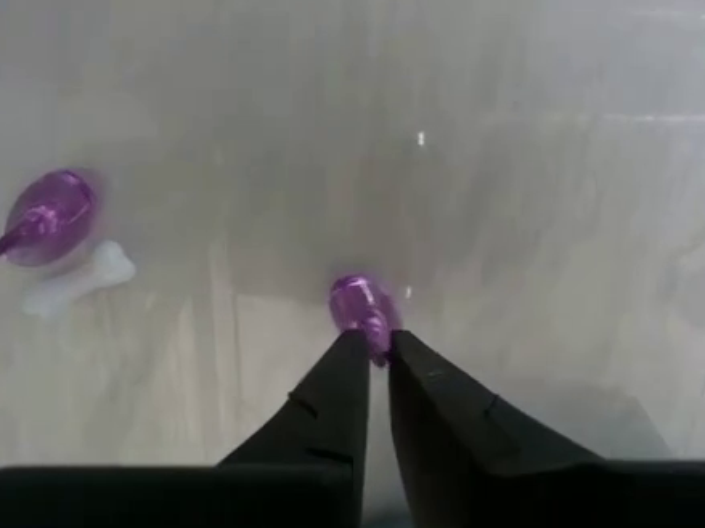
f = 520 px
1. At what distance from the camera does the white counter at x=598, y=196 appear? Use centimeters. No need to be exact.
12 cm
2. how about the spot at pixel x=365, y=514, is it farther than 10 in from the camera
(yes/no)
No
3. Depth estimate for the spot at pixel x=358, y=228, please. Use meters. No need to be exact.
0.12 m
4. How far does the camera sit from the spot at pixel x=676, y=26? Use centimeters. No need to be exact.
11 cm
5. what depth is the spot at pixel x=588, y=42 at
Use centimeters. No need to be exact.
11 cm
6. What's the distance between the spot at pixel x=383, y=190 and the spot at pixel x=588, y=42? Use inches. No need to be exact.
2 in
